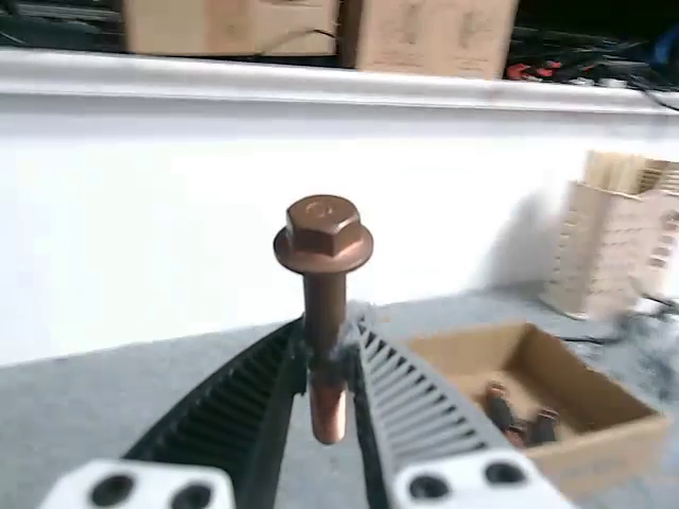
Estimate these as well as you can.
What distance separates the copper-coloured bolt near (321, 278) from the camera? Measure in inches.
Around 4.4 inches.
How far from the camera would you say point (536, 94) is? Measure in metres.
Its depth is about 0.588 metres.
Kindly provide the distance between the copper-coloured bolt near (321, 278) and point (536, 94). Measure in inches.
approx 22.5 inches
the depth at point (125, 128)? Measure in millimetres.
I'd say 450 millimetres.
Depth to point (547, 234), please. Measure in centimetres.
The depth is 70.1 centimetres.
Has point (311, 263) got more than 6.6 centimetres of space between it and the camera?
yep
